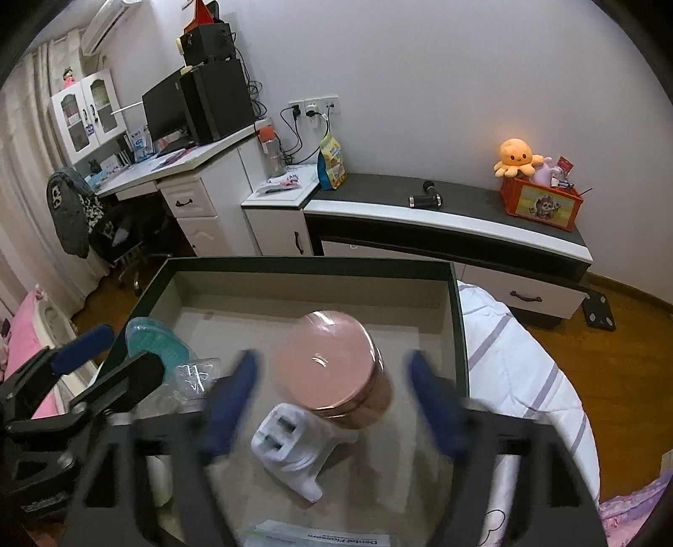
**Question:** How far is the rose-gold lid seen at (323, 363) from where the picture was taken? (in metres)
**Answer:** About 0.100 metres

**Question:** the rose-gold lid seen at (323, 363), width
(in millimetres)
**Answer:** About 41 millimetres

